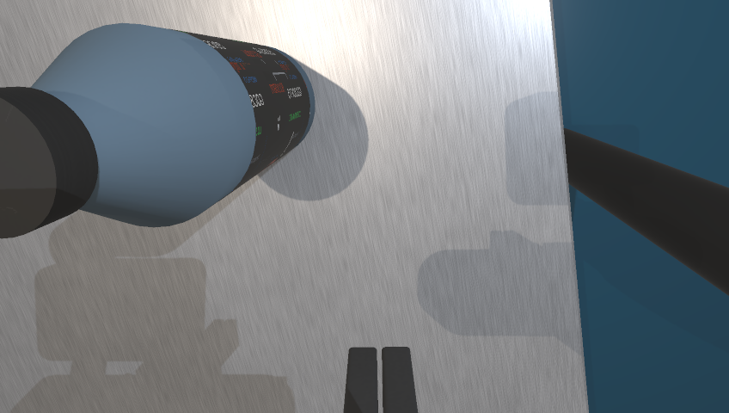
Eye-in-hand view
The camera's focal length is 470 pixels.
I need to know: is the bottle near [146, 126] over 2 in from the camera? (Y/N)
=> Y
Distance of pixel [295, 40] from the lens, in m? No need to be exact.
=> Pixel [295, 40] sits about 0.26 m away.
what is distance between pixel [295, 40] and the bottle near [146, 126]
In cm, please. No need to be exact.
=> 16 cm or so.
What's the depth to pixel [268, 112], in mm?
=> Its depth is about 176 mm.
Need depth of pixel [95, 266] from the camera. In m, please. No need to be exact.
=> 0.31 m, roughly.
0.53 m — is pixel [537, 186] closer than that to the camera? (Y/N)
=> Y
